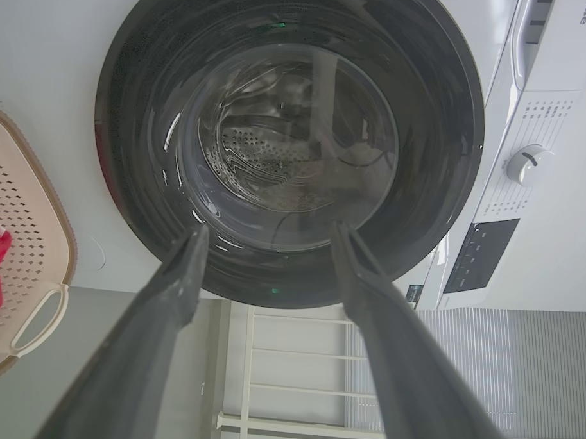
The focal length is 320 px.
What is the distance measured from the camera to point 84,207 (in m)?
0.518

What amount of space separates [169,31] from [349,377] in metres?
1.676

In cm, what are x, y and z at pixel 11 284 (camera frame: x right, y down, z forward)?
(-43.6, 10.1, 45.3)

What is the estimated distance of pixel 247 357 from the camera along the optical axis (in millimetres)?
1747

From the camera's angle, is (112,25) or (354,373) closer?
(112,25)

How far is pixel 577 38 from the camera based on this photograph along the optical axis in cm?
37.0

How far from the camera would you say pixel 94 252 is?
575 mm

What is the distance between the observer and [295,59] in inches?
15.62

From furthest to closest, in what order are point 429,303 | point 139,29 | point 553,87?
point 429,303
point 553,87
point 139,29

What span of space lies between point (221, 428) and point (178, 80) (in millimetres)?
1766

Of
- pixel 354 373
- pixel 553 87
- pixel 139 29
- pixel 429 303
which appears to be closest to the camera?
pixel 139 29

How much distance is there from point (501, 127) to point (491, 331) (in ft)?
4.793

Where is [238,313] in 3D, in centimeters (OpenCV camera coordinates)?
(-34.3, 58.5, 196.1)

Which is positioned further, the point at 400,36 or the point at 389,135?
the point at 389,135

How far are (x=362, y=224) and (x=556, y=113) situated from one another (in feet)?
0.961

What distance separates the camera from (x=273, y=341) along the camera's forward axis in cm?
177.5

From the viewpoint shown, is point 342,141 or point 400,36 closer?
point 400,36

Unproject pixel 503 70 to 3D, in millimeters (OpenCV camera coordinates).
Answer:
(257, -182, 389)

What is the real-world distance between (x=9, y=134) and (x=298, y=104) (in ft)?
1.246

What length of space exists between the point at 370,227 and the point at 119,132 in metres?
0.377

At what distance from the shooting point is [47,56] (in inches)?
15.16

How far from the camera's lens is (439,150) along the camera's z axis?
0.399m

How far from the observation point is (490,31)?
0.363 meters
